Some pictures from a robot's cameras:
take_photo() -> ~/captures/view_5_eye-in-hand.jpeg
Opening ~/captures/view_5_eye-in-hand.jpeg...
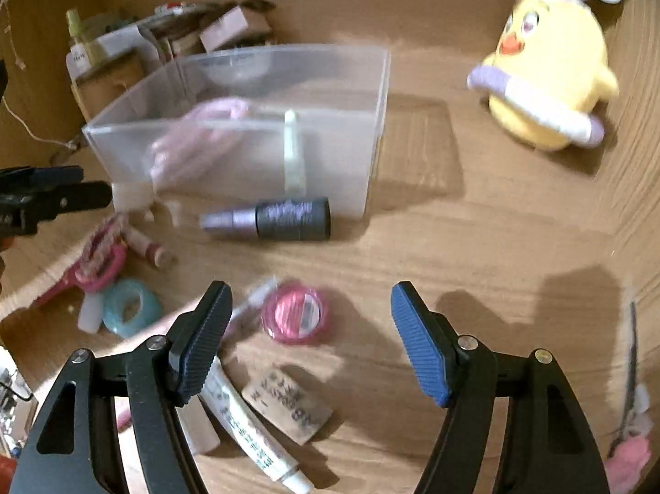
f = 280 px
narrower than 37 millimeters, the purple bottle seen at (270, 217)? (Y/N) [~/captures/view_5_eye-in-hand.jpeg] Y
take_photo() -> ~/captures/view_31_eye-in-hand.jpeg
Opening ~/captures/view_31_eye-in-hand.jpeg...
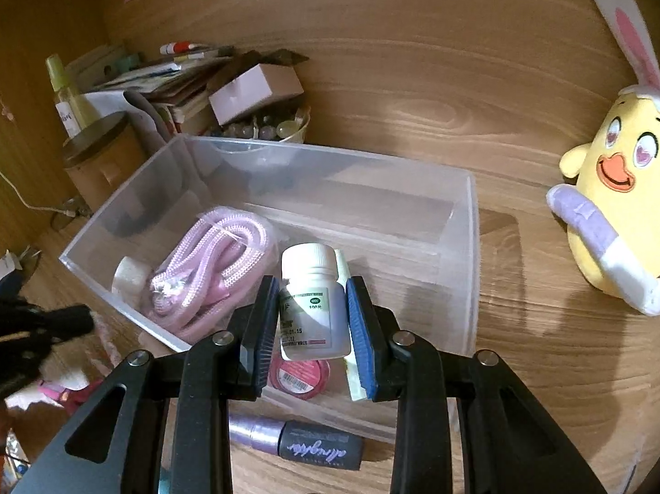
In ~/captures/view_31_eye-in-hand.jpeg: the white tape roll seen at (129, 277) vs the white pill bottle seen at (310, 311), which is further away the white tape roll
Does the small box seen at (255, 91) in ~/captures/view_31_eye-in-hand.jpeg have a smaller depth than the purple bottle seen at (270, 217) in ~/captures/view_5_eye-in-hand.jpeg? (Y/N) N
